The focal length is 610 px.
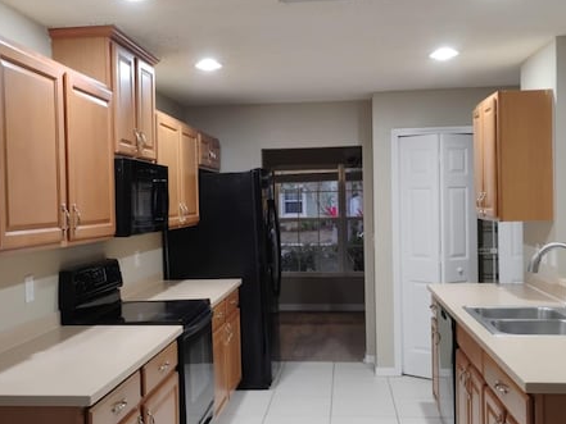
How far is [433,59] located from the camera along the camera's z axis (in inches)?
156

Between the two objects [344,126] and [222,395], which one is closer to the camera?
[222,395]

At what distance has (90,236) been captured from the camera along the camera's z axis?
2603 millimetres

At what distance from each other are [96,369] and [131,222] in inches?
39.0

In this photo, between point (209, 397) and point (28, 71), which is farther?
point (209, 397)

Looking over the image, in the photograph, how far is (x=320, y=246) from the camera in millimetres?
8233

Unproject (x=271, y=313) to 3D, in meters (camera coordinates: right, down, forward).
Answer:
(-0.09, 0.82, 4.93)

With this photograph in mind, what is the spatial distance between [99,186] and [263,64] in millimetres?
1639

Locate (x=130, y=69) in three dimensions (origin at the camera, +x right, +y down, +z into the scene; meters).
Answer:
(-0.80, -0.74, 3.15)

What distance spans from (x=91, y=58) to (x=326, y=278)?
5.66 meters

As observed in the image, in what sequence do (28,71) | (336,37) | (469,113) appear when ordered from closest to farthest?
(28,71), (336,37), (469,113)

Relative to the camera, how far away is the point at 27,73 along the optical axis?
2.11 meters

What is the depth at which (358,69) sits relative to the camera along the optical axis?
13.7 ft

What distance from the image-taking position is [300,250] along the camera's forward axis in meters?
8.27

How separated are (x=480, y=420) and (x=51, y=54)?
2.64m

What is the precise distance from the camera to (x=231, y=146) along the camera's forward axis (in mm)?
5544

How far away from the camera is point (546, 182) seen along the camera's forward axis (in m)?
3.54

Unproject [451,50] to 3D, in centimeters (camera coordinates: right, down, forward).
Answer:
(101, -98, 373)

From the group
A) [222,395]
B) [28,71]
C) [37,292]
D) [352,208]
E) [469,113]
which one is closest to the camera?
[28,71]

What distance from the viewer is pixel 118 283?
3.53 m

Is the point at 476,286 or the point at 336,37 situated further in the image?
the point at 476,286

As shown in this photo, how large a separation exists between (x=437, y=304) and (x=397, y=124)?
1.80 m

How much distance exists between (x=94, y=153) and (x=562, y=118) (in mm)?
2551
